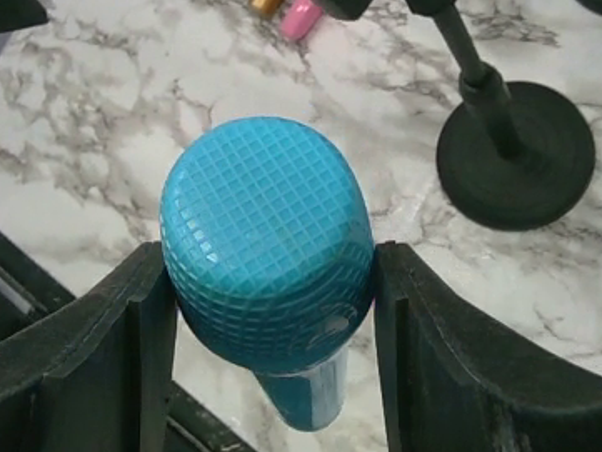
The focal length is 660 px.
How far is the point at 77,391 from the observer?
3.10 inches

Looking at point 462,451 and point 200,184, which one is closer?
point 462,451

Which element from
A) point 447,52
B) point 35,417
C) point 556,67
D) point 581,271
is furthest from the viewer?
point 447,52

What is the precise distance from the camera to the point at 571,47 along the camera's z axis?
0.468 meters

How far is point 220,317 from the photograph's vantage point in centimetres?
11.5

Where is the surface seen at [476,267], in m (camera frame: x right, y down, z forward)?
(0.124, 0.029, 0.468)

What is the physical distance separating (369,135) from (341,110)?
0.114 ft

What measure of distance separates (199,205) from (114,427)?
3.8 cm

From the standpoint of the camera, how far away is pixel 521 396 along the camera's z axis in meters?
0.064

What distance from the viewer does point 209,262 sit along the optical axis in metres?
0.111

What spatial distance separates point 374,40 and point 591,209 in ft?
0.715

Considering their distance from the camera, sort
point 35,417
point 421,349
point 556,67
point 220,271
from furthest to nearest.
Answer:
point 556,67 > point 220,271 > point 421,349 > point 35,417

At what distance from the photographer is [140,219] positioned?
1.962 ft

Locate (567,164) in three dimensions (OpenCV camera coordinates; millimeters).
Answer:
(182, -42, 442)

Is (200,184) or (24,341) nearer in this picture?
(24,341)

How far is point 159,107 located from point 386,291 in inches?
20.96

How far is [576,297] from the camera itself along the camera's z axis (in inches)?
17.24

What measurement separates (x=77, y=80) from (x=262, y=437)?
401mm

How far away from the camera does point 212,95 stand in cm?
59.2

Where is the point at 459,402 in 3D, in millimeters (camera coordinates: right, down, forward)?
(16, 18, 67)

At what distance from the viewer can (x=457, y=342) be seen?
87mm

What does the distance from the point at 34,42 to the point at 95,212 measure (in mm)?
230

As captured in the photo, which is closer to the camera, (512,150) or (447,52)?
(512,150)
